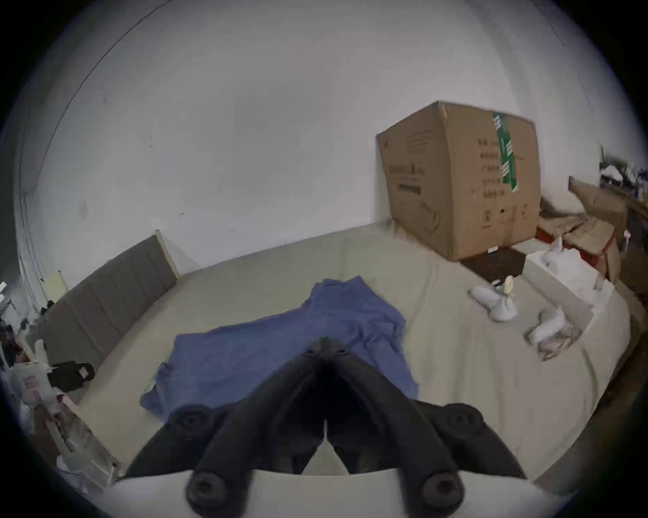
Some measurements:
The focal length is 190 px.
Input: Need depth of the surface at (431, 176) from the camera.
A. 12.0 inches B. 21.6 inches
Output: B. 21.6 inches
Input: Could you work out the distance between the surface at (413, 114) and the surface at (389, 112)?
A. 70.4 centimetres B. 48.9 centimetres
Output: B. 48.9 centimetres
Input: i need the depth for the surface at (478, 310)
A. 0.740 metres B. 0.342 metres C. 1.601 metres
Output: B. 0.342 metres
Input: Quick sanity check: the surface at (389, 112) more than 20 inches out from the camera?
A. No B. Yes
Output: B. Yes
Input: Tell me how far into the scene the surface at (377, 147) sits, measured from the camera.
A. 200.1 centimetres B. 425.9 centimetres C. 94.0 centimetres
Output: C. 94.0 centimetres
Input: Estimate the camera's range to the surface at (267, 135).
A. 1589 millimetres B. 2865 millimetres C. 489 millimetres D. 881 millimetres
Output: D. 881 millimetres
